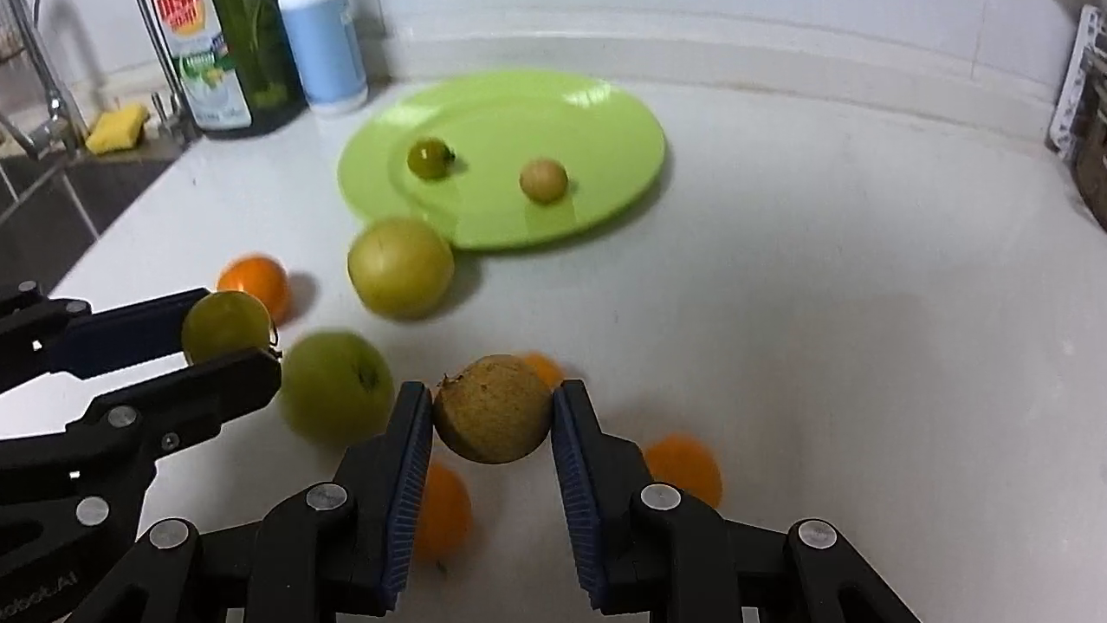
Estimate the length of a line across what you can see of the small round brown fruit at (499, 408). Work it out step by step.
Physical span ≈ 2.5 cm
Edge pixels: (499, 354), (499, 464)
Span in the image = 464 - 354 = 110 px
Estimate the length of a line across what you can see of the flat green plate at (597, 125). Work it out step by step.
Physical span ≈ 22.0 cm
Edge pixels: (336, 176), (668, 145)
Span in the image = sqrt((668 - 336)^2 + (176 - 145)^2) = 333 px
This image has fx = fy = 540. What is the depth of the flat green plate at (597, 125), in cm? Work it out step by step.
Distance = focal length * physical span / span in the image = 540 * 22.0 / 333 = 35.7 cm
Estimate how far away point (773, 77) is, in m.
0.408
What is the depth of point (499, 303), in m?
0.272
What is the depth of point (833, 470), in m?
0.174
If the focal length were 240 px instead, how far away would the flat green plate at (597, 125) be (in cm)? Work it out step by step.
Distance = focal length * physical span / span in the image = 240 * 22.0 / 333 = 15.9 cm
